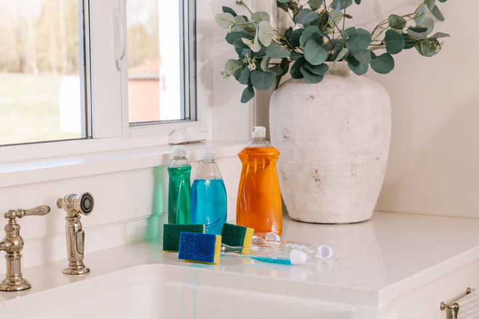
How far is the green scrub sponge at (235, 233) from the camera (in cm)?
256.7
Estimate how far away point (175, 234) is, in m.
2.599
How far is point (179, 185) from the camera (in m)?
2.695
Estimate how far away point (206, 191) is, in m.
2.707
